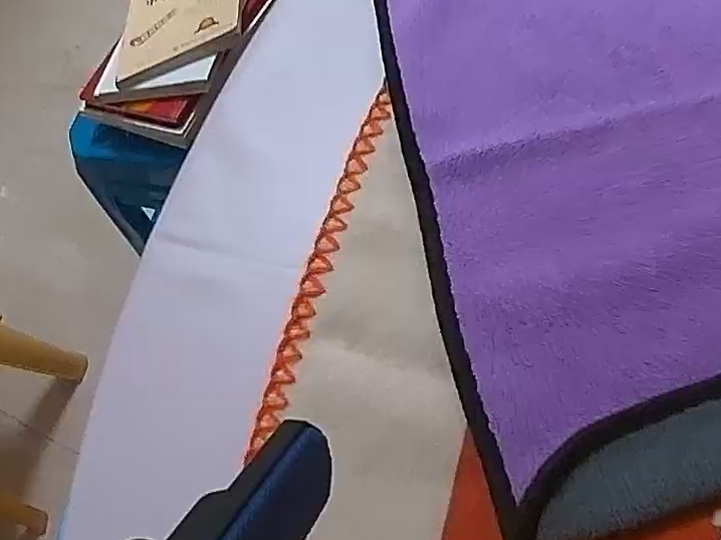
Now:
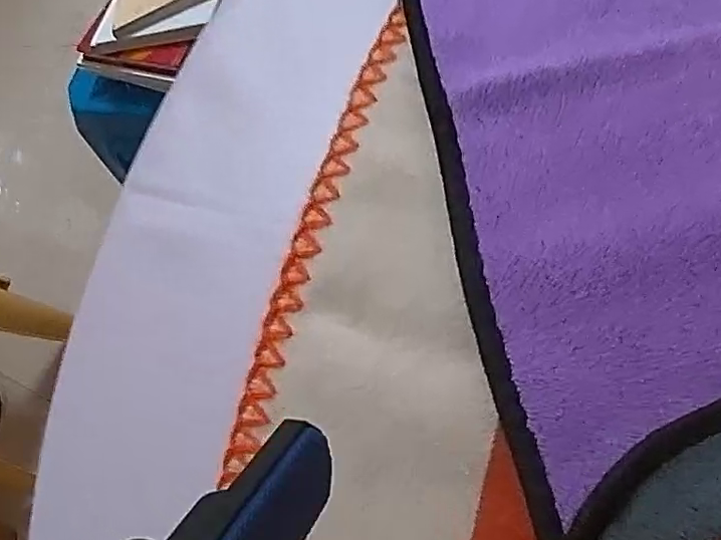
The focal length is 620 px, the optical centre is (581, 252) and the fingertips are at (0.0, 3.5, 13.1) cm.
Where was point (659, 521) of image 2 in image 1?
[591, 501]
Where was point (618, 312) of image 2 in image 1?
[557, 338]
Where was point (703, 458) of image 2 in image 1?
[625, 451]
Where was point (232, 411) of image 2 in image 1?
[252, 421]
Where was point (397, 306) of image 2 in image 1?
[387, 333]
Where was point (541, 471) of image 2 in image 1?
[500, 463]
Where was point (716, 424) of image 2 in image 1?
[635, 424]
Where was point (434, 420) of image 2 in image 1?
[417, 423]
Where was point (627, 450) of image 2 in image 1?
[562, 444]
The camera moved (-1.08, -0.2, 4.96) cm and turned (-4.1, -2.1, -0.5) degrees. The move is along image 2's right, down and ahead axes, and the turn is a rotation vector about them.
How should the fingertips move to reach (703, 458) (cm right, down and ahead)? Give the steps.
Same point in image 1: (625, 451)
Lens distortion: too large to triangulate
Depth ≈ 15.3 cm
Right of the camera ≈ 3.2 cm
Down from the camera ≈ 5.4 cm
From the fingertips = (right, down, depth) - fingertips = (3.2, 5.4, 15.3) - (0.0, 3.5, 13.1) = (3.2, 1.9, 2.2) cm
Is that point where the fingertips would close? no
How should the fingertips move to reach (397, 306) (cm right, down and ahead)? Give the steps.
Same point in image 1: (387, 333)
Lens distortion: too large to triangulate
Depth ≈ 18.5 cm
Right of the camera ≈ -5.7 cm
Down from the camera ≈ 1.7 cm
From the fingertips = (right, down, depth) - fingertips = (-5.7, 1.7, 18.5) - (0.0, 3.5, 13.1) = (-5.7, -1.8, 5.4) cm
Is that point where the fingertips would close? no
